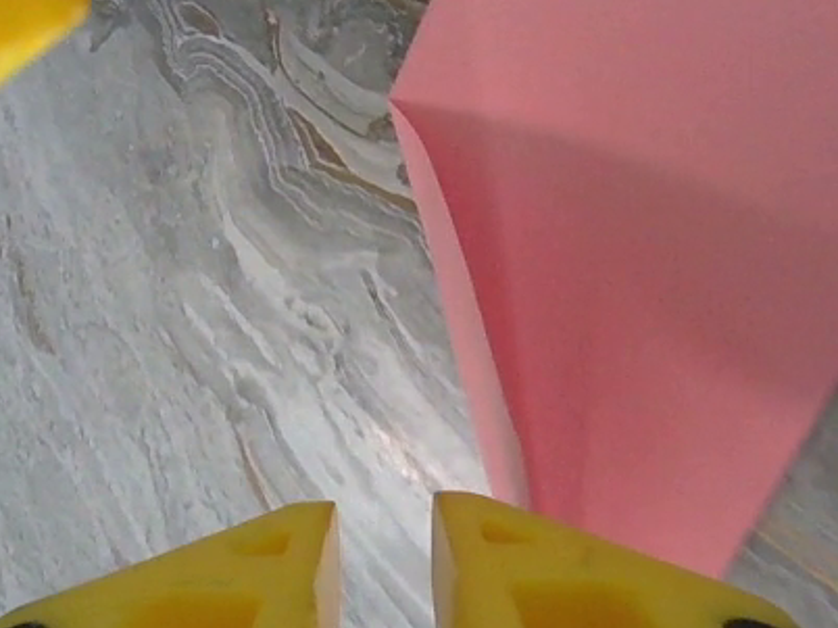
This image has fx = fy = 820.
how far left right up down to get on the pink sheet at (x=734, y=17)
A rough figure will do.
6 centimetres right and 5 centimetres up
How far should the end effector advance along its axis to be level with the pink sheet at (x=734, y=17)? A rough figure will do.
7 centimetres
